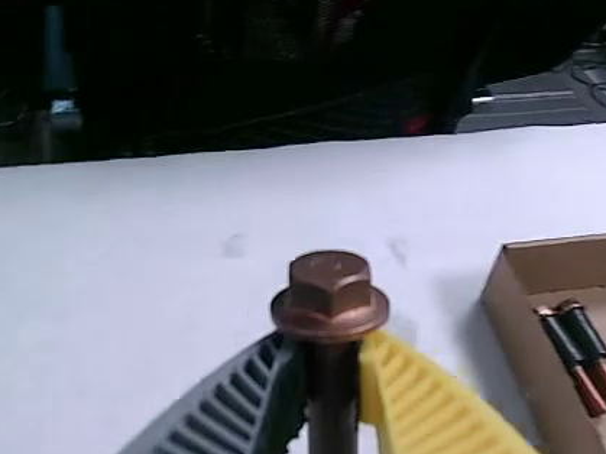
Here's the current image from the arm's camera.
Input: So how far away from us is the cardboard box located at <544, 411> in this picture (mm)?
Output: 346 mm
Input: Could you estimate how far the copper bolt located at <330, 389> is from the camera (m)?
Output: 0.11 m
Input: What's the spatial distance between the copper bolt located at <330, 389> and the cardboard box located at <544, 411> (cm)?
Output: 27 cm
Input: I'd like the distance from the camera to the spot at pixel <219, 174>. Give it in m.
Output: 0.48 m
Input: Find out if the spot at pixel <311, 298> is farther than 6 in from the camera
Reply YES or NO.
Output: NO
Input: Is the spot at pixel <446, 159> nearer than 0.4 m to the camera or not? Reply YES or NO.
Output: NO
